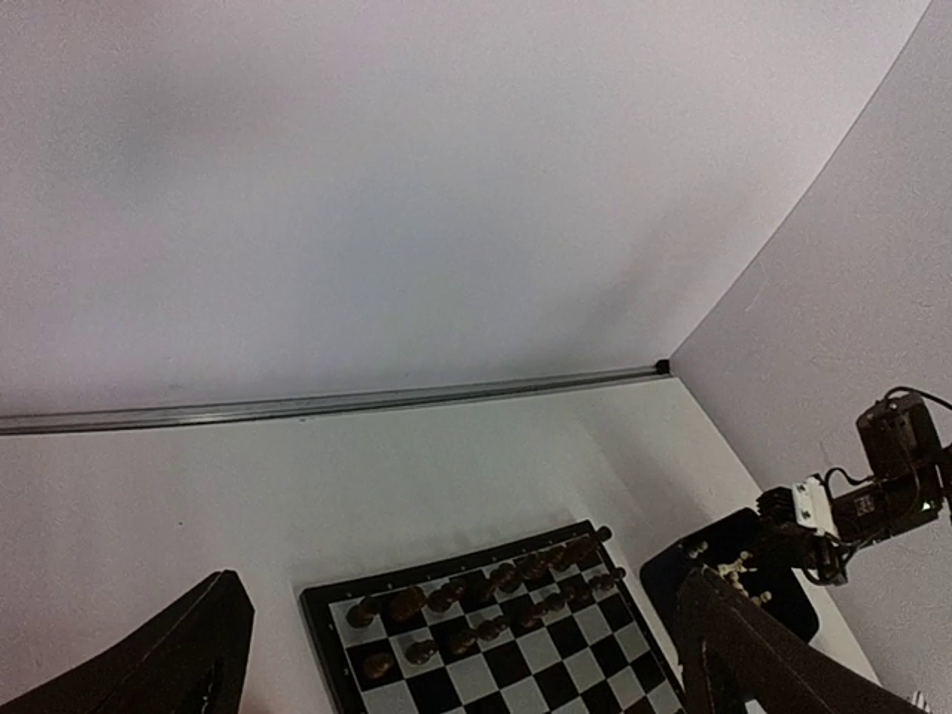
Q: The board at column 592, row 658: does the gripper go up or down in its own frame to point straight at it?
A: down
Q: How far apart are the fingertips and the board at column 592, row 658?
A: 34.2cm
